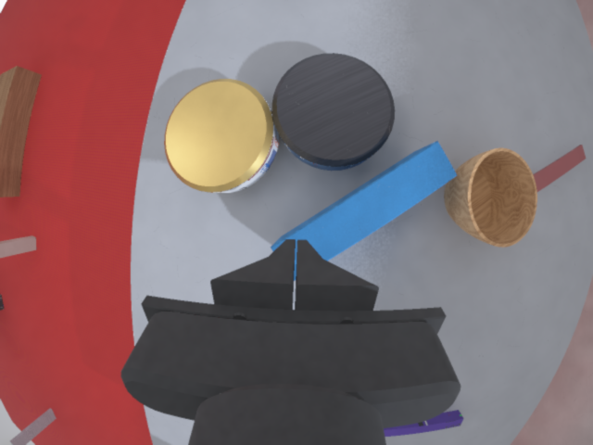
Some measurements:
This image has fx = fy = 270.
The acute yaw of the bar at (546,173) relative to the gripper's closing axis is 26 degrees.
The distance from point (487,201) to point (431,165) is 9.3 cm.
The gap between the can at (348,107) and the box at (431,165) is 1.4 cm.
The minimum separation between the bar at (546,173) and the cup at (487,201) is 3.2 cm.
